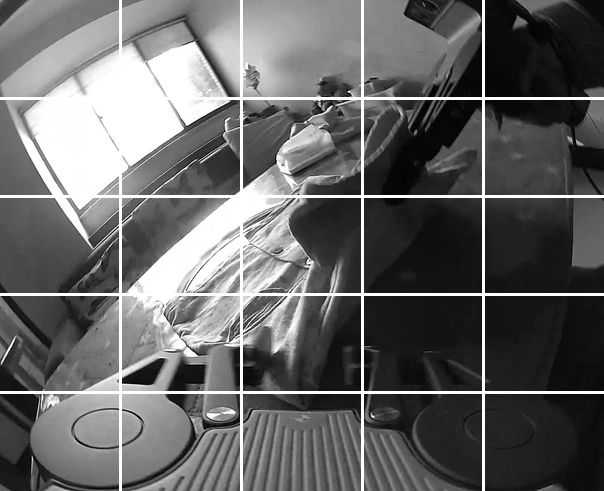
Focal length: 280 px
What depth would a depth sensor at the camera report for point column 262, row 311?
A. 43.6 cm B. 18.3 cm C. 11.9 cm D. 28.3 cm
D
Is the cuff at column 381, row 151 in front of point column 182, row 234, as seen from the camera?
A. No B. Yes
B
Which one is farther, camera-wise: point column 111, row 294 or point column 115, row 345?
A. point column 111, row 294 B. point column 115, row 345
A
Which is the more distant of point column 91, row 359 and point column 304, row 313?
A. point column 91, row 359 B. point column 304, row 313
A
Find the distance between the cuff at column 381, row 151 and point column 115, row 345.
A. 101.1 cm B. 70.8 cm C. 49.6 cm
C
